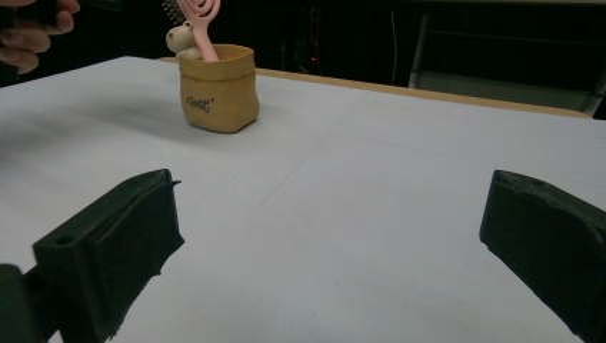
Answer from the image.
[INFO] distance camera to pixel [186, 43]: 0.300 metres.
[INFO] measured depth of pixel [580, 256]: 0.064 metres.
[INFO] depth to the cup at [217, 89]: 0.304 metres.
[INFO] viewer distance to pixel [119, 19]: 1.042 metres.
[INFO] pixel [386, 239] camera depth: 0.202 metres.
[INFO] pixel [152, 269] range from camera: 0.075 metres.
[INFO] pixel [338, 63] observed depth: 1.854 metres.
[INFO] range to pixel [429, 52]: 1.548 metres.
